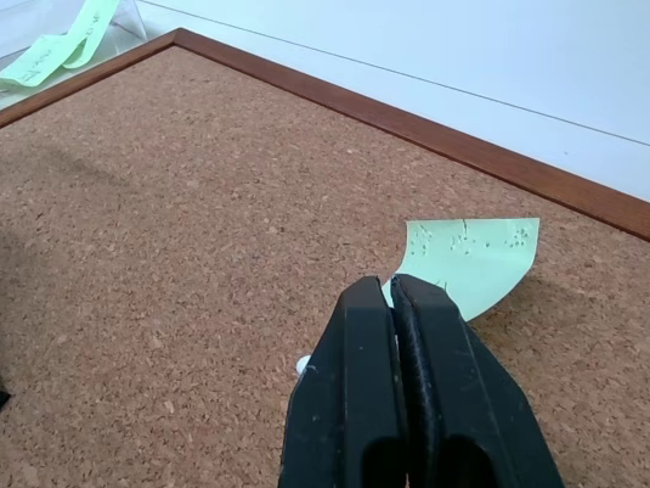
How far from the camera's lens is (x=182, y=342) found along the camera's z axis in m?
0.16

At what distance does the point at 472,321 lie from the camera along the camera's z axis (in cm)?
14.6

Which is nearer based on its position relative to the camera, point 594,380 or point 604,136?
point 594,380

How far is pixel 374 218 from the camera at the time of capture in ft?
0.62

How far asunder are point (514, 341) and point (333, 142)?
0.417ft

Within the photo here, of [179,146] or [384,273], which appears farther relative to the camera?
[179,146]

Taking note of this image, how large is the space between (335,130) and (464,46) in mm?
114

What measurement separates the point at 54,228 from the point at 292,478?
196 millimetres

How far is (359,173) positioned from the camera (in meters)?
0.21

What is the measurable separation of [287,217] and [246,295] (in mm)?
41

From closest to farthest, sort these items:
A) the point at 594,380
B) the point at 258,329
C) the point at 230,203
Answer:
the point at 594,380
the point at 258,329
the point at 230,203

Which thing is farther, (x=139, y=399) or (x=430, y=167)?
(x=430, y=167)

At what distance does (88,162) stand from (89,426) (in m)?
0.15

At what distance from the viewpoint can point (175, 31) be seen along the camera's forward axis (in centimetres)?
34.7

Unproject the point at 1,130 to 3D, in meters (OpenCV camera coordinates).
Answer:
(-0.188, -0.066, 0.281)

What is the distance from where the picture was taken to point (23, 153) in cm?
25.9

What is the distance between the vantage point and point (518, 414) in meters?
0.06

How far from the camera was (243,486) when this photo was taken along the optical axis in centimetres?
12.7

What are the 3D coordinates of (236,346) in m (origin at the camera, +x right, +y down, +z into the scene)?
(-0.029, 0.034, 0.157)

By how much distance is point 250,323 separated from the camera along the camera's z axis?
0.16m

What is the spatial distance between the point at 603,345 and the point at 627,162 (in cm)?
10.4

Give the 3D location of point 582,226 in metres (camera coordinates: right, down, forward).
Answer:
(0.095, -0.006, 0.174)

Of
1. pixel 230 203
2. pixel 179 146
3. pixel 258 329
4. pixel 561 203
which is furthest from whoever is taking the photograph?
pixel 179 146
